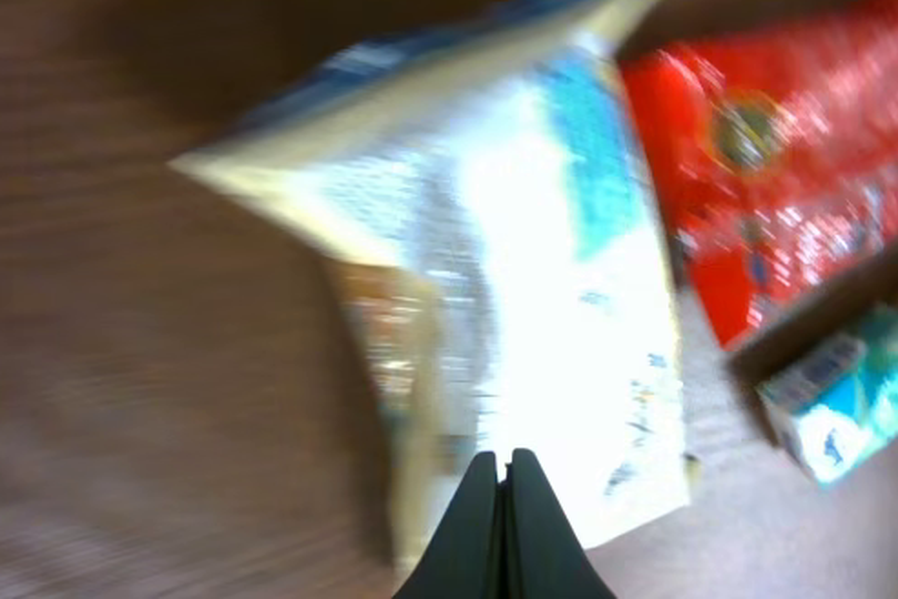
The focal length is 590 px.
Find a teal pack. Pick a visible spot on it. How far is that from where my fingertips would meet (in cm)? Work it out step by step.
Where the fingertips would meet: at (505, 482), depth: about 9.5 cm
Teal pack: at (858, 392), depth: about 25.3 cm
Forward = object depth - fingertip depth = 25.3 - 9.5 = 15.8 cm
Right of the fingertips: about 15.0 cm
Down from the fingertips: about 1.7 cm
Distance = sqrt(forward^2 + right^2 + down^2) = sqrt(15.8^2 + 15.0^2 + 1.7^2) = 21.9 cm
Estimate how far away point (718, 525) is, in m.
0.30
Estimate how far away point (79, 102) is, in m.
0.17
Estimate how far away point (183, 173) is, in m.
0.18
